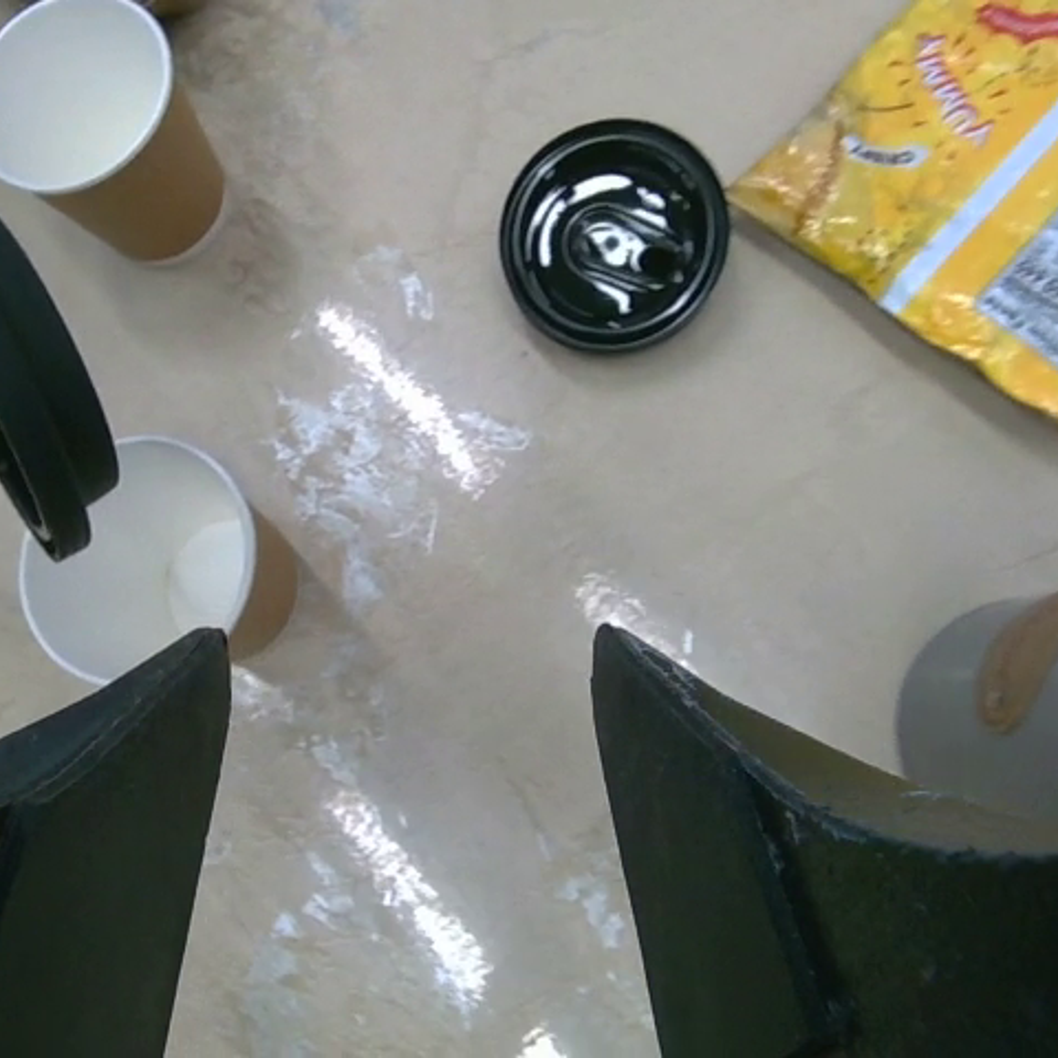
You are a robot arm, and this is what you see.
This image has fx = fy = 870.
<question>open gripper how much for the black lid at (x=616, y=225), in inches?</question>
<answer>3.5 inches</answer>
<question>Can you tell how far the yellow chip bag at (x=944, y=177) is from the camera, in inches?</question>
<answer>13.1 inches</answer>
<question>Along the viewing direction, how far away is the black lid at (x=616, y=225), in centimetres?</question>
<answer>35.2 centimetres</answer>
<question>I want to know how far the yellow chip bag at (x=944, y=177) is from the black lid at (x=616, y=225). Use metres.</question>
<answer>0.125 metres</answer>
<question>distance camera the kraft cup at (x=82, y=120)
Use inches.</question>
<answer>13.5 inches</answer>
